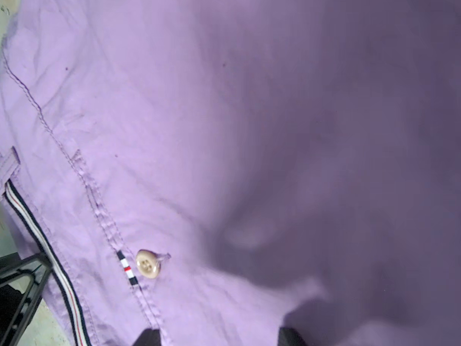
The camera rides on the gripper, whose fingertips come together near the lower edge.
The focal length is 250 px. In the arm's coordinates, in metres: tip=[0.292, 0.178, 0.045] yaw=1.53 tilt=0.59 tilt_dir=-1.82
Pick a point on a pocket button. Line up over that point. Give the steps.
Pocket button: at (147, 269)
Spot straight below the gripper: (237, 304)
Gap right in the image ≈ -0.053 m
Gap up in the image ≈ 0.000 m
Image right, in the arm's axes = (cos(yaw), sin(yaw)) = (cos(1.53), sin(1.53)) = (0.041, 0.999)
Image up, in the arm's axes = (-sin(yaw), cos(yaw)) = (-0.999, 0.041)
Move = gap right · image right + gap up · image up = -0.053 · (0.041, 0.999) + 0.000 · (-0.999, 0.041) = (-0.002, -0.053) m
New position = tip + move = (0.292, 0.178) + (-0.002, -0.053) = (0.290, 0.125) m
Distance to move = √((-0.002)² + (-0.053)²) = 0.053 m
Lined up to begin with (within 0.02 m)? 0.053 ≥ 0.02, so no
